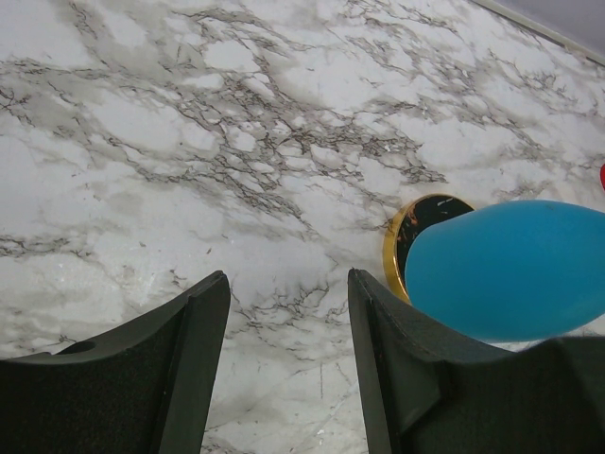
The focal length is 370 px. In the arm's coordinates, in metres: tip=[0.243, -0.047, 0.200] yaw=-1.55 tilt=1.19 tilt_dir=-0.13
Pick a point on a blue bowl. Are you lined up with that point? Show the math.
Blue bowl: at (510, 270)
Where the gripper would land if lowered straight down: (218, 312)
Error right in the picture ≈ 0.115 m
Error up in the picture ≈ 0.009 m
Picture right, in the arm's axes = (cos(yaw), sin(yaw)) = (cos(-1.55), sin(-1.55)) = (0.021, -1.000)
Picture up, in the arm's axes = (-sin(yaw), cos(yaw)) = (1.000, 0.021)
Move = error right × picture right + error up × picture up = 0.115 × (0.021, -1.000) + 0.009 × (1.000, 0.021) = (0.011, -0.115) m
New position = tip + move = (0.243, -0.047) + (0.011, -0.115) = (0.254, -0.162) m
Length of the move = √(0.011² + (-0.115)²) = 0.116 m
Lined up (within 0.02 m)? 0.116 ≥ 0.02, so no
